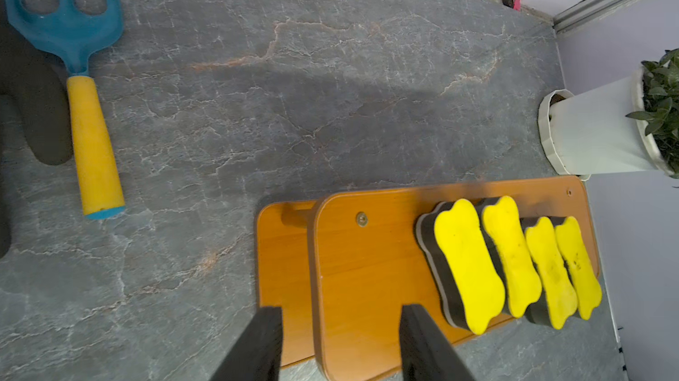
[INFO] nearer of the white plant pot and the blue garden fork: the blue garden fork
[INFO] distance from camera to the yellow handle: 22 cm
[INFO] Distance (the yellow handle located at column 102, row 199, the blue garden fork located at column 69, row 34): 13 cm
